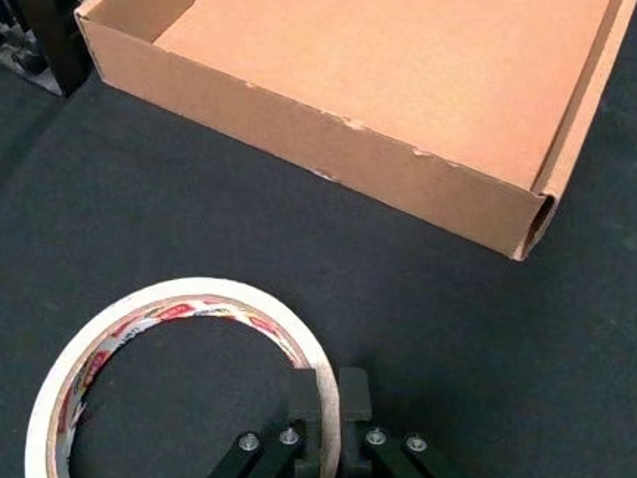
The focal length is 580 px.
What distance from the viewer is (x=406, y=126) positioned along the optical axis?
244 millimetres

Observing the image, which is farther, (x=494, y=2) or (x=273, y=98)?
(x=494, y=2)

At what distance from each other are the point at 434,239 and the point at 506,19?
0.441 ft

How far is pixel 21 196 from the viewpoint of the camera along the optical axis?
230mm

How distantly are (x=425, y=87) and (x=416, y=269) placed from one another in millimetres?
91

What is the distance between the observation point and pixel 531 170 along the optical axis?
23.1 cm

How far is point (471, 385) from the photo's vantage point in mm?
188

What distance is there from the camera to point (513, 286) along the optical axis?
0.675ft

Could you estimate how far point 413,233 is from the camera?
21.7 cm

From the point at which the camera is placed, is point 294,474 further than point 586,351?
No

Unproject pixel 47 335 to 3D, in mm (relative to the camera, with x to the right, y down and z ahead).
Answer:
(-93, 33, 198)

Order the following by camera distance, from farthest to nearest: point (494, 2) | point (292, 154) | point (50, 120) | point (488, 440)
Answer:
point (494, 2) → point (50, 120) → point (292, 154) → point (488, 440)

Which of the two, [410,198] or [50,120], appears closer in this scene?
[410,198]

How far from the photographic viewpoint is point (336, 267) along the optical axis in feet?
0.69

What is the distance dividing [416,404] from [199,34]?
7.80 inches

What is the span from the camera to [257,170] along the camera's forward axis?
23.4cm

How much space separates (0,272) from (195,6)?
161 millimetres

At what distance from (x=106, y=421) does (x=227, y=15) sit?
0.649 feet

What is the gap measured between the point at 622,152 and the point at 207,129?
0.567 ft

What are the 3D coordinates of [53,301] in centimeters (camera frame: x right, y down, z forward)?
(-9.4, 2.2, 20.5)

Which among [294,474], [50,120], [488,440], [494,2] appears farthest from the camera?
[494,2]

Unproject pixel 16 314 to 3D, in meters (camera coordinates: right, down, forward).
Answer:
(-0.106, 0.027, 0.203)

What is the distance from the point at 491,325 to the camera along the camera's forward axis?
0.20 m
